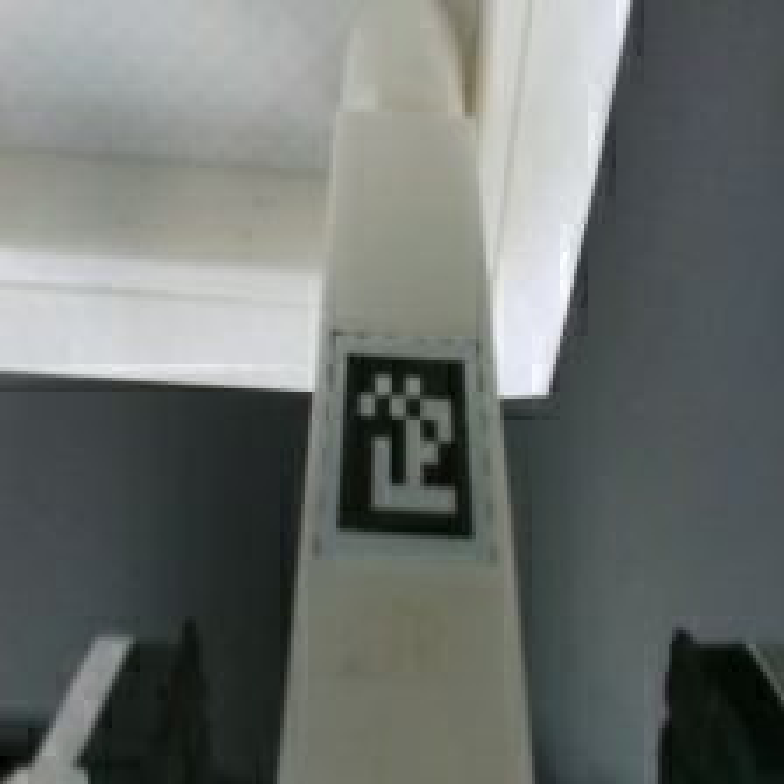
Question: How wide is the black-and-white square marker at x=407, y=439 where the fingers would close on it?
(1) 24 millimeters (2) 13 millimeters
Answer: 1

Question: What's the camera depth reading for the black-and-white square marker at x=407, y=439?
(1) 48 millimeters (2) 89 millimeters
Answer: 2

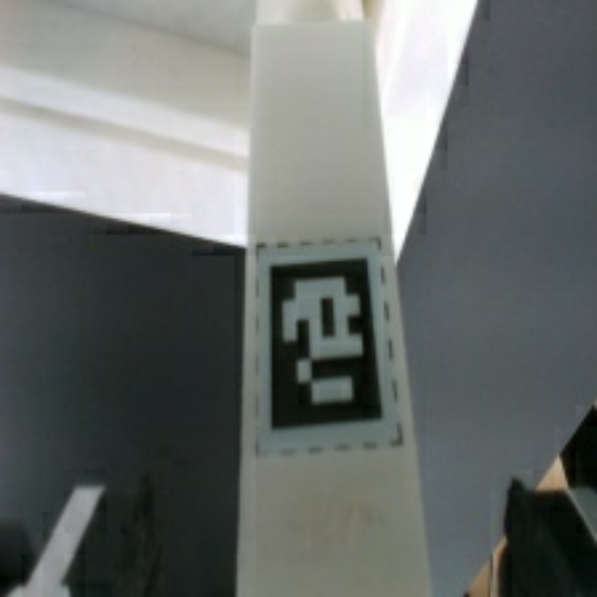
Question: What's the camera depth reading for the black-and-white square marker?
(1) 79 millimeters (2) 125 millimeters
Answer: 1

